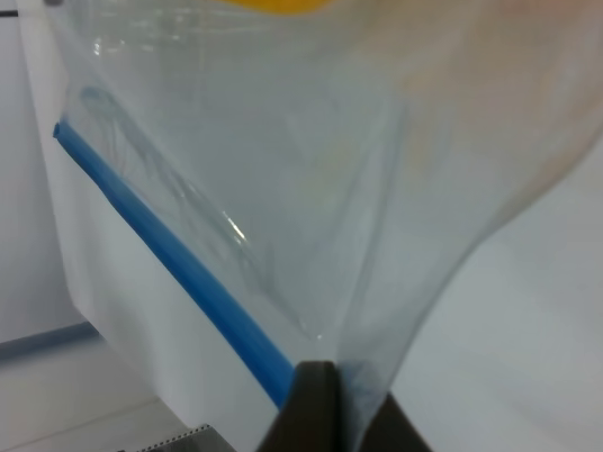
distance from camera to pixel (118, 445) = 1.41 m.
distant one of pixel (72, 376), pixel (233, 378) = Pixel (72, 376).
pixel (443, 415)-pixel (579, 342) closer to camera = Pixel (579, 342).
